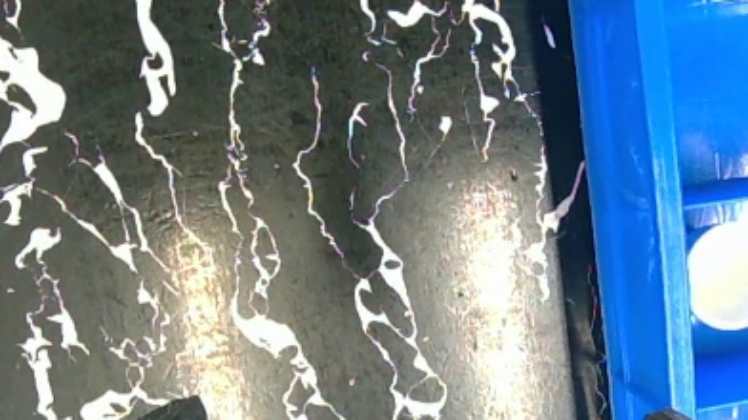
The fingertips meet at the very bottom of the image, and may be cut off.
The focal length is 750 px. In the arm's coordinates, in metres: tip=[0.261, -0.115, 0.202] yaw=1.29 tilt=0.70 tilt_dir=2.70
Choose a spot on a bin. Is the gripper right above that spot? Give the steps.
Bin: pixel (617, 239)
Spot straight below the gripper: (375, 290)
Offset right in the image ≈ 0.094 m
Offset up in the image ≈ 0.026 m
Image right, in the arm's axes = (cos(yaw), sin(yaw)) = (cos(1.29), sin(1.29)) = (0.277, 0.961)
Image up, in the arm's axes = (-sin(yaw), cos(yaw)) = (-0.961, 0.277)
Move = offset right × image right + offset up × image up = 0.094 × (0.277, 0.961) + 0.026 × (-0.961, 0.277) = (0.001, 0.098) m
Goal = tip + move = (0.261, -0.115) + (0.001, 0.098) = (0.262, -0.017) m
Distance to move = √(0.001² + 0.098²) = 0.098 m
Lined up (within 0.02 m)? 0.098 ≥ 0.02, so no
